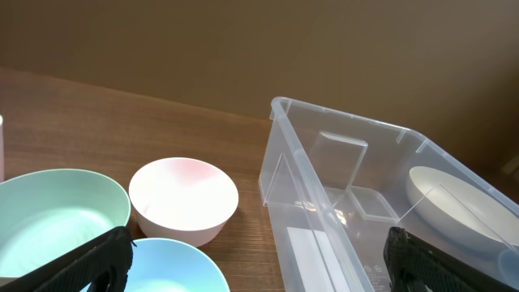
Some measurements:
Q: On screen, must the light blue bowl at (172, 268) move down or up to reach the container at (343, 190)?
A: up
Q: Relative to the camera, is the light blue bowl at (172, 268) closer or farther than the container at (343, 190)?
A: closer
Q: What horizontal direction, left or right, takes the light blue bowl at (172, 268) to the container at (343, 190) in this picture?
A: right
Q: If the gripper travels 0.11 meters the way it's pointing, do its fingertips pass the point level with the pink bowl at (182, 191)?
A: no
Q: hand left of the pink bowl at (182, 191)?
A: no
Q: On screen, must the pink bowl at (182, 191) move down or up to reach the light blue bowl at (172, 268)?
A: down
